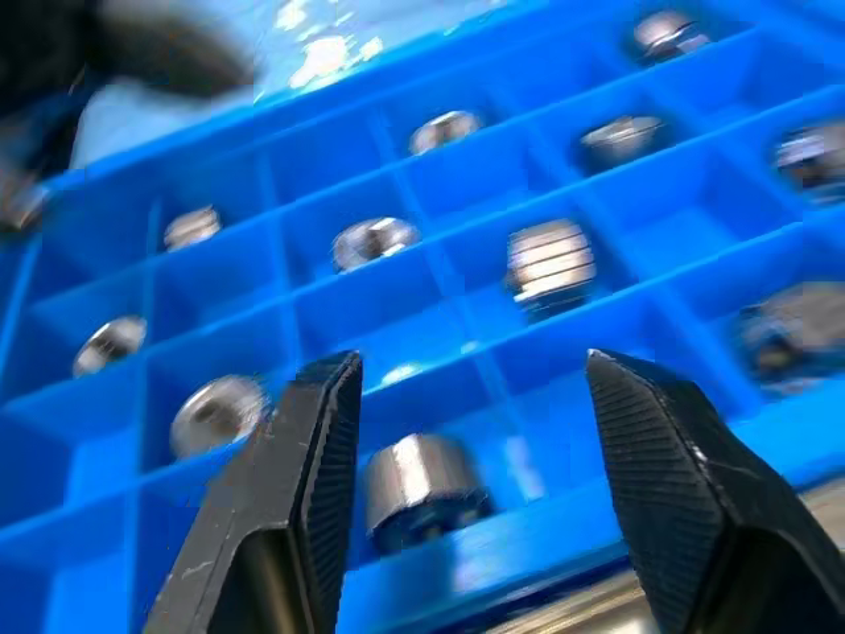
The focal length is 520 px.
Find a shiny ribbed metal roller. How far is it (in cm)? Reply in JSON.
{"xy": [427, 494], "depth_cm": 12.8}
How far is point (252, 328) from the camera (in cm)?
17.4
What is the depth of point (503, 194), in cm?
21.4
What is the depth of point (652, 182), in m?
0.18
